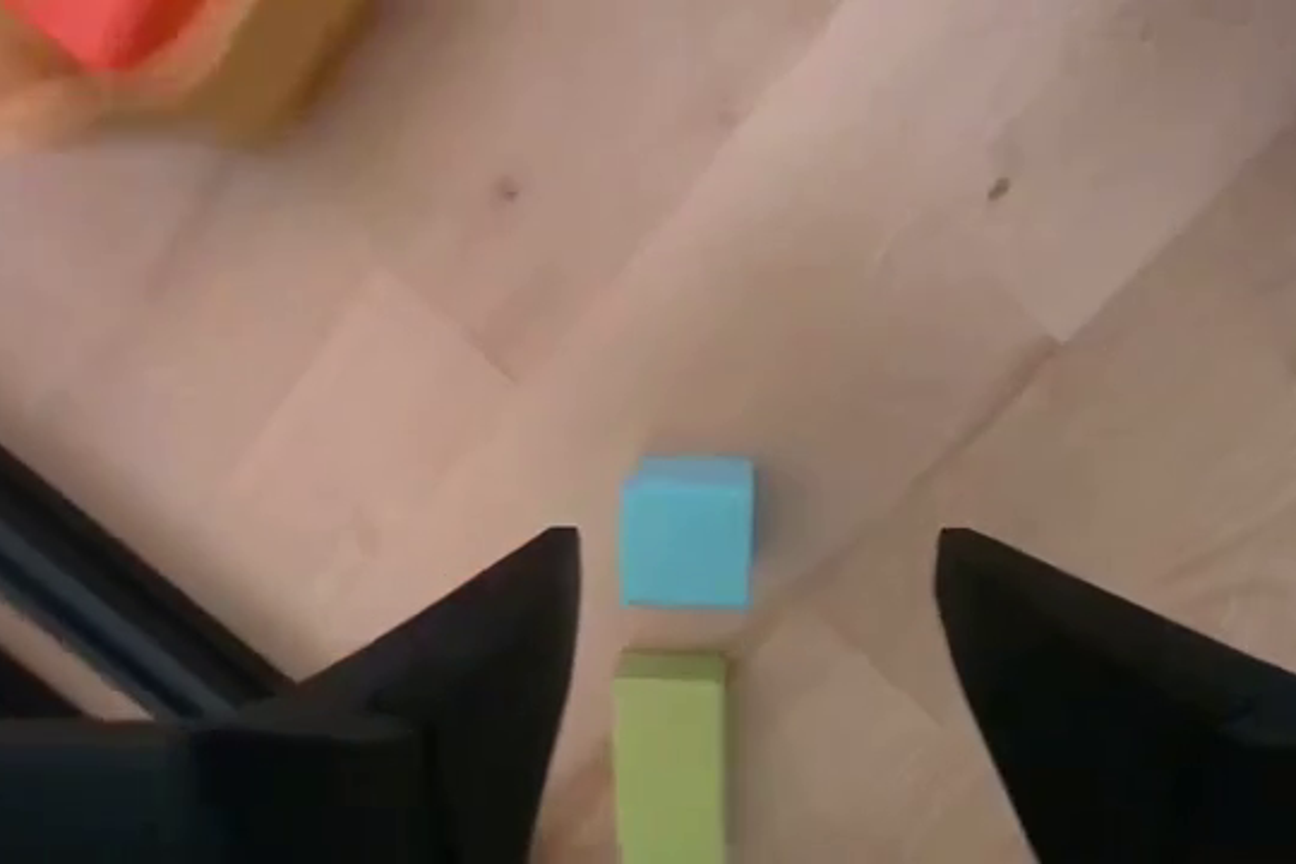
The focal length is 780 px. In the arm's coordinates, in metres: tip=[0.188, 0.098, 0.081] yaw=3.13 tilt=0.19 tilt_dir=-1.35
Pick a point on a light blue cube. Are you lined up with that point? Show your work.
Light blue cube: pixel (690, 529)
Spot straight below the gripper: (741, 472)
Gap right in the image: about -0.012 m
Gap up in the image: about -0.011 m
Image right, in the arm's axes = (cos(yaw), sin(yaw)) = (cos(3.13), sin(3.13)) = (-1.000, 0.012)
Image up, in the arm's axes = (-sin(yaw), cos(yaw)) = (-0.012, -1.000)
Move = gap right * image right + gap up * image up = -0.012 * (-1.000, 0.012) + (-0.011) * (-0.012, -1.000) = (0.012, 0.011) m
Target = tip + move = (0.188, 0.098) + (0.012, 0.011) = (0.200, 0.109) m
Length of the move = sqrt(0.012^2 + 0.011^2) = 0.016 m
Lined up (within 0.02 m)? 0.016 < 0.02, so yes
